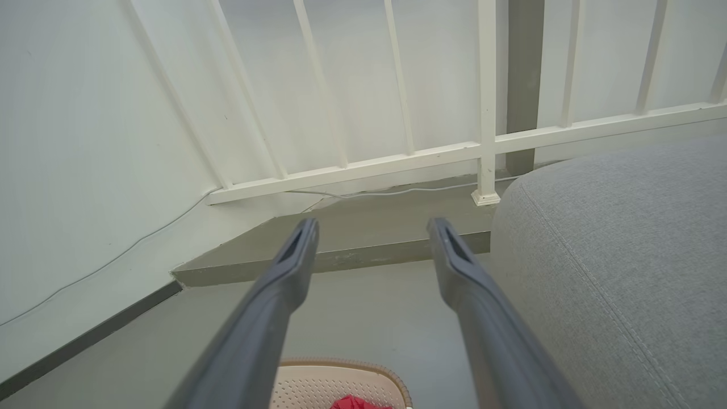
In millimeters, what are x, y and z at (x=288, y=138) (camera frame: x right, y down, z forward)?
(-274, -241, 1013)

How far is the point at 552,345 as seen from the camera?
28.5cm

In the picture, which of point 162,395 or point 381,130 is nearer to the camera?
point 162,395

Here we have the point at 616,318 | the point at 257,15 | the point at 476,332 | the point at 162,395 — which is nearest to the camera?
the point at 476,332

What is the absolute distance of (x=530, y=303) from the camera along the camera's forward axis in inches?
13.38

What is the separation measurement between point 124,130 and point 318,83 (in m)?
0.54

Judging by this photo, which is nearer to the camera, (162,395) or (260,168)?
(162,395)

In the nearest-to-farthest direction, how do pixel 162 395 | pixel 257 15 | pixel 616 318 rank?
1. pixel 616 318
2. pixel 162 395
3. pixel 257 15

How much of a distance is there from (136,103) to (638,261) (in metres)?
1.03

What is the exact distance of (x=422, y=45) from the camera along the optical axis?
84.3 cm

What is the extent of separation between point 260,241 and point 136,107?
51.5 centimetres

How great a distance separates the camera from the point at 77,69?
24.54 inches

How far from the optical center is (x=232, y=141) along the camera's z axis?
2.945ft

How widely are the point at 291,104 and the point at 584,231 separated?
2.955ft

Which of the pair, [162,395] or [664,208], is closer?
[664,208]

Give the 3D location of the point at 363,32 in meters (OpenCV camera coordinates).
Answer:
(0.001, -0.527, 0.840)

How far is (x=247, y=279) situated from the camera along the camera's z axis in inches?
34.33

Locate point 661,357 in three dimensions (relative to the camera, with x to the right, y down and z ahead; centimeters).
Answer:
(21.1, 10.9, 18.1)

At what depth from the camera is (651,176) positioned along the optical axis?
31.1 cm

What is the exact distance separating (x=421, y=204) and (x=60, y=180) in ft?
3.22

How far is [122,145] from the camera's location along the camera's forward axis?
28.43 inches

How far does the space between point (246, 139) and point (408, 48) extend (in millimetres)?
603

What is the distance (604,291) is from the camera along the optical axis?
0.792 feet
